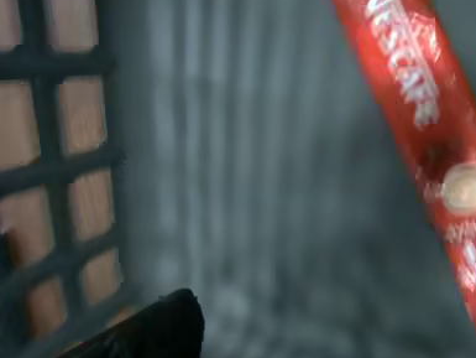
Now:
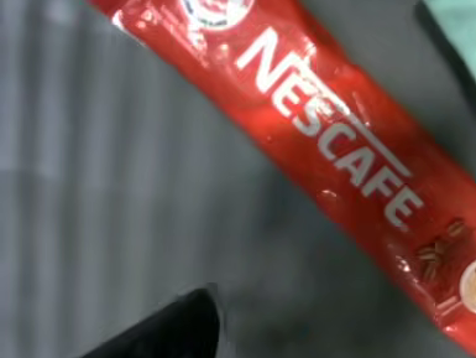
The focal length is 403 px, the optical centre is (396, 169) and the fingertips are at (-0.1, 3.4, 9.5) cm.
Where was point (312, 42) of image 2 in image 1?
out of view
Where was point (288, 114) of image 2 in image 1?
[377, 35]
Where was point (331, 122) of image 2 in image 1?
[401, 45]
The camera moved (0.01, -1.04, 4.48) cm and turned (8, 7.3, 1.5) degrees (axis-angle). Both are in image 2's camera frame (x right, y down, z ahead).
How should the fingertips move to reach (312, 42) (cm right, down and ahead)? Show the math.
Same point in image 1: out of view, so can't triangulate
Estimated depth ≈ 9.0 cm
Right of the camera = (x - centre x) * depth / focal length = (312 - 396) * 9.0 / 403 = -1.9 cm
Down from the camera = (y - centre y) * depth / focal length = (42 - 169) * 9.0 / 403 = -2.8 cm
From the fingertips = (right, down, depth) - fingertips = (-1.9, -2.8, 9.0) - (-0.1, 3.4, 9.5) = (-1.8, -6.2, -0.5) cm
Is that point where the fingertips would close? no
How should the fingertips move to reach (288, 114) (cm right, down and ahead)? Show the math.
Same point in image 1: (377, 35)
Lens distortion: small
Corrected for the turn = (377, 35) rotated by (-8, -7.3, -1.5) degrees = (324, 95)
Parallax in x = 324 - 288 = 36 px
Pixels from centre = 324 - 396 = -72 px
Depth = (focal length * move right - pixels from centre * move ahead) / parallax = (403 * 0.01 - (-72) * 4.48) / 36 = (4.03 - (-322.56)) / 36 = 326.59 / 36 = 9.1 cm
Right of the camera = (x - centre x) * depth / focal length = (288 - 396) * 9.1 / 403 = -2.4 cm
Down from the camera = (y - centre y) * depth / focal length = (114 - 169) * 9.1 / 403 = -1.2 cm
From the fingertips = (right, down, depth) - fingertips = (-2.4, -1.2, 9.1) - (-0.1, 3.4, 9.5) = (-2.3, -4.6, -0.4) cm
Is that point where the fingertips would close? no
